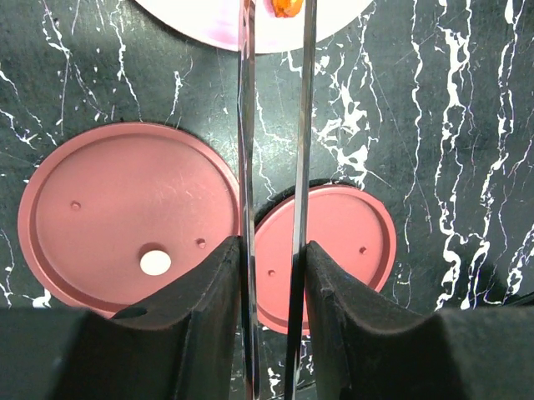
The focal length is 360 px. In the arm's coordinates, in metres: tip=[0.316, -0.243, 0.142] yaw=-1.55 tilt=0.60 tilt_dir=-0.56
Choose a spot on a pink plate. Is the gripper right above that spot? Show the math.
Pink plate: at (204, 18)
Where the gripper would land: (213, 168)
Offset right in the image ≈ -0.003 m
Offset up in the image ≈ 0.093 m
Image right, in the arm's axes = (cos(yaw), sin(yaw)) = (cos(-1.55), sin(-1.55)) = (0.021, -1.000)
Image up, in the arm's axes = (-sin(yaw), cos(yaw)) = (1.000, 0.021)
Move = offset right * image right + offset up * image up = -0.003 * (0.021, -1.000) + 0.093 * (1.000, 0.021) = (0.093, 0.005) m
Target = tip + move = (0.316, -0.243) + (0.093, 0.005) = (0.409, -0.238) m
Length of the move = sqrt(0.093^2 + 0.005^2) = 0.093 m
Lined up (within 0.02 m)? 0.093 >= 0.02, so no
